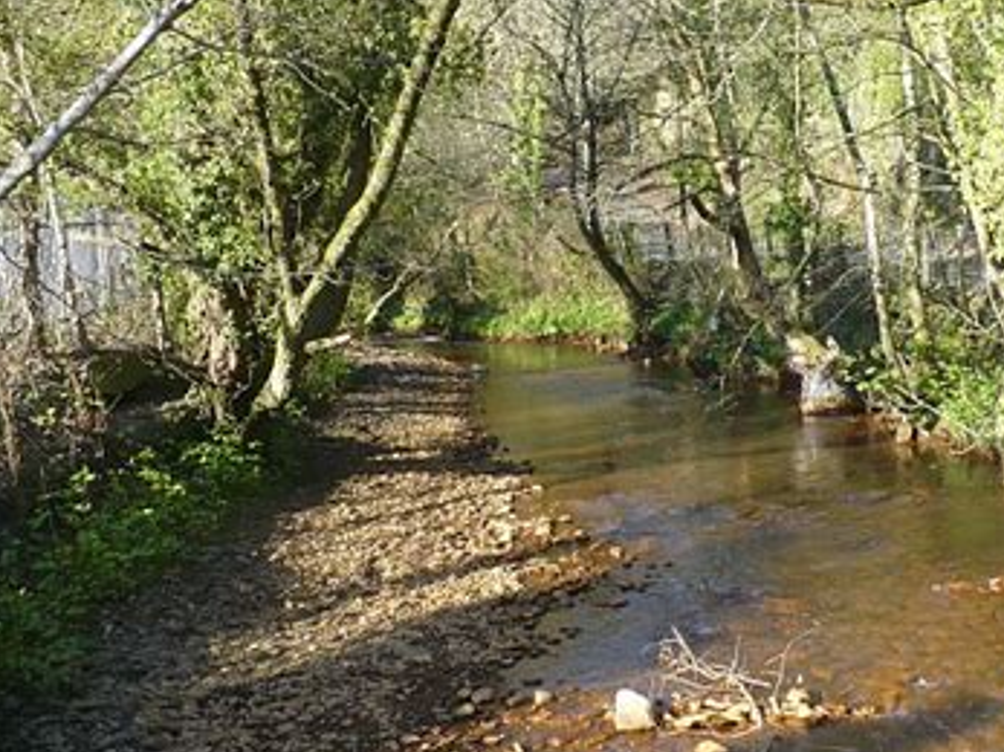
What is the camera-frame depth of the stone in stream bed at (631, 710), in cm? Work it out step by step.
Opposite edges: (612, 711), (655, 711)
Actual span parallel to the image plane ≈ 29.5 cm
Apparent span = 655 − 612 = 43 px
Focal length ≈ 1230 px
Distance = focal length × actual span ÷ apparent span = 1230 × 29.5 ÷ 43 = 843.8 cm
